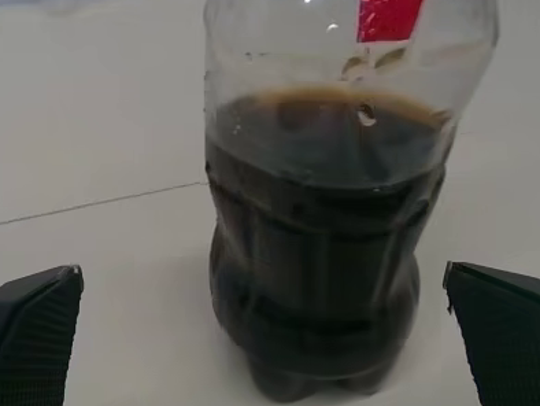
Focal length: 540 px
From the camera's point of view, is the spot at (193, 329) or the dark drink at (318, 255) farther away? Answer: the spot at (193, 329)
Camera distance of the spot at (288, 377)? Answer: 15.3 cm
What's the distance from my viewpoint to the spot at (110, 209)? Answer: 23.4 cm
